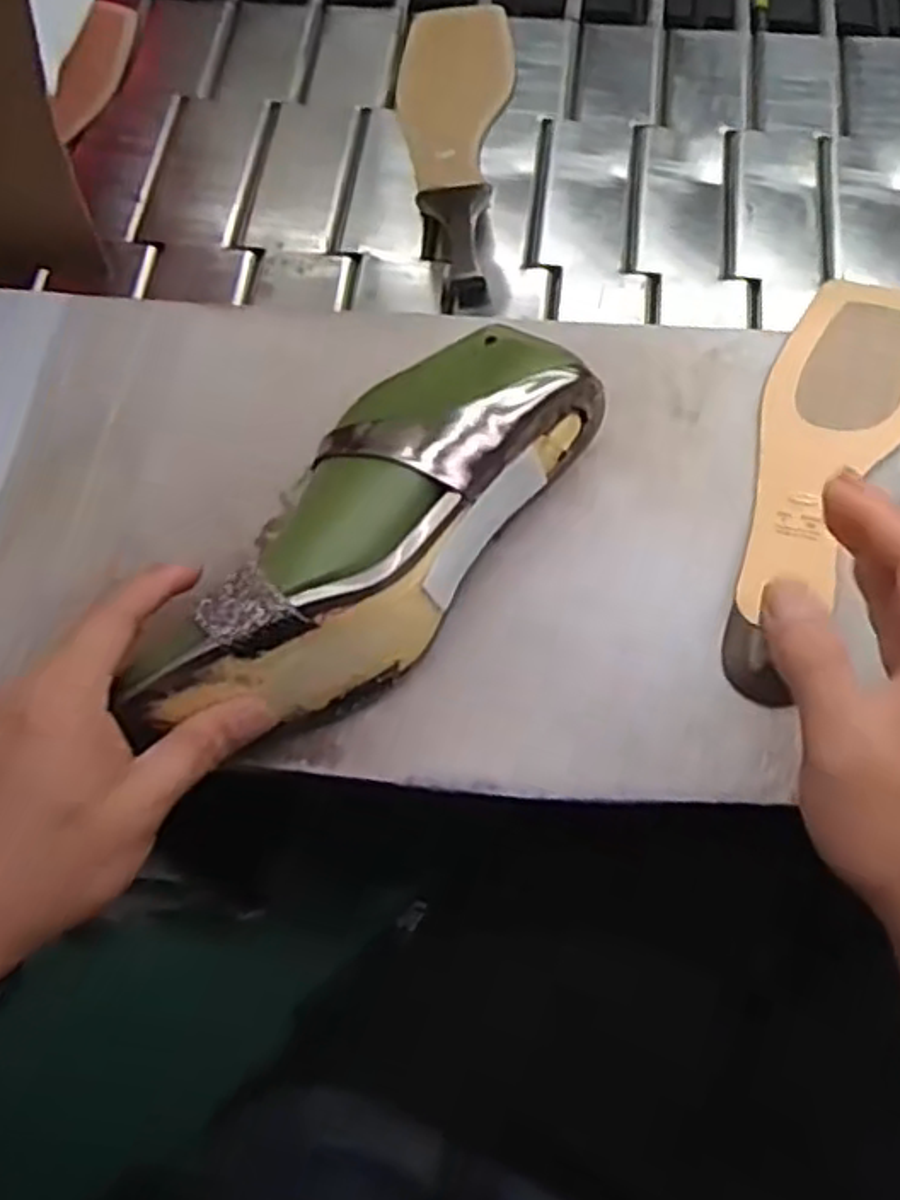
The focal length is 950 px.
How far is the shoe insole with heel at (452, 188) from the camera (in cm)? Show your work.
Opposite edges: (479, 5), (445, 310)
Physical span ≈ 20.4 cm
Span in pixels = √((479 - 445)² + (310 - 5)²) = 307 px
Distance from the camera = focal length × physical span / span in pixels = 950 × 20.4 / 307 = 63.1 cm
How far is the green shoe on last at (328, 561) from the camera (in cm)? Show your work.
Opposite edges: (499, 326), (143, 747)
Physical span ≈ 25.4 cm
Span in pixels = √((499 - 143)² + (747 - 326)²) = 551 px
Distance from the camera = focal length × physical span / span in pixels = 950 × 25.4 / 551 = 43.8 cm
